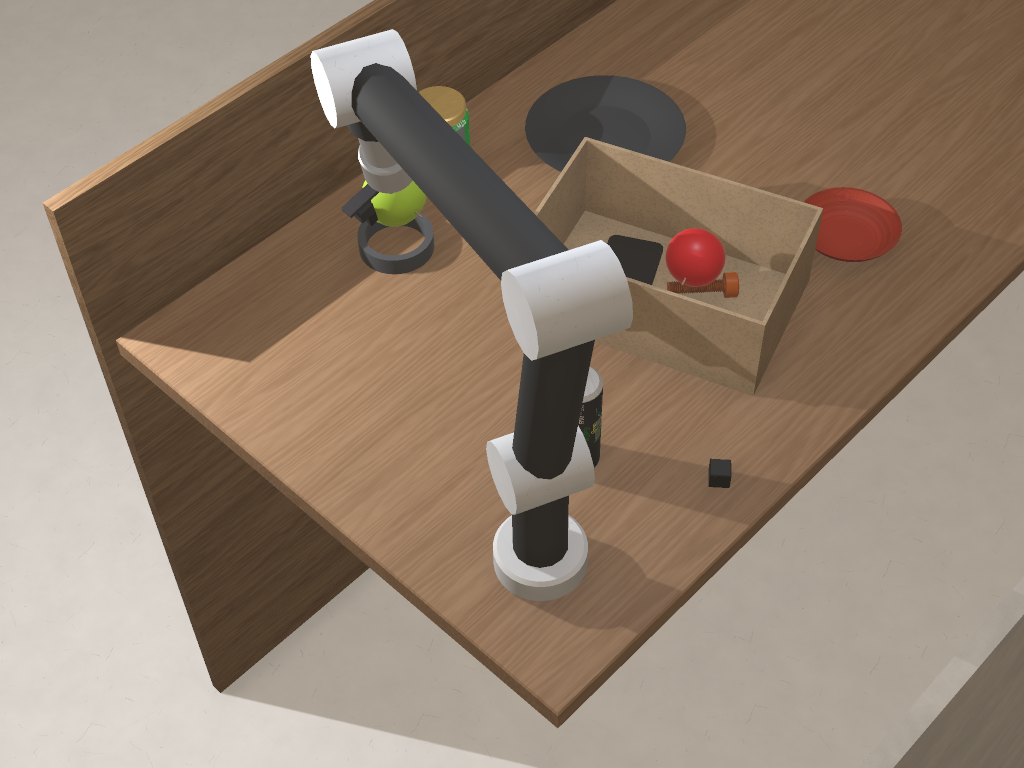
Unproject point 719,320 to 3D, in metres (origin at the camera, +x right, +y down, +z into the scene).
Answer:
(0.227, -0.069, 1.641)

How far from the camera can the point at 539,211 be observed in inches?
68.27

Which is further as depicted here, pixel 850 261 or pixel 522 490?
pixel 850 261

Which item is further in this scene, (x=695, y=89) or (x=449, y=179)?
(x=695, y=89)

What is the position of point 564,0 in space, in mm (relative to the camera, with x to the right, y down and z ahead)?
(75, -546, 2136)

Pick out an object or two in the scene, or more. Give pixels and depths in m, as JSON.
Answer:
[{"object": "block", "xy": [719, 473], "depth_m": 1.611}]

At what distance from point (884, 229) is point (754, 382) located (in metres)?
0.317

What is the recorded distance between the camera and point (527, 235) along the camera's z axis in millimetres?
1204

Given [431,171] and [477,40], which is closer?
[431,171]

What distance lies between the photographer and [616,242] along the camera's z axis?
185.3cm

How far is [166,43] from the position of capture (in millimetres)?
3580

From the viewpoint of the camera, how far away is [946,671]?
1.225m

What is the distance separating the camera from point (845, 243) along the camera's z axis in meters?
1.855

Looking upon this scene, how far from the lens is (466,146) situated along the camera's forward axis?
1.306 metres

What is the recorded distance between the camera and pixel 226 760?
7.875 feet

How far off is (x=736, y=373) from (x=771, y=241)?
198 millimetres

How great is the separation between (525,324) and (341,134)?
839 millimetres

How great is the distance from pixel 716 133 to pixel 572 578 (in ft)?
2.427
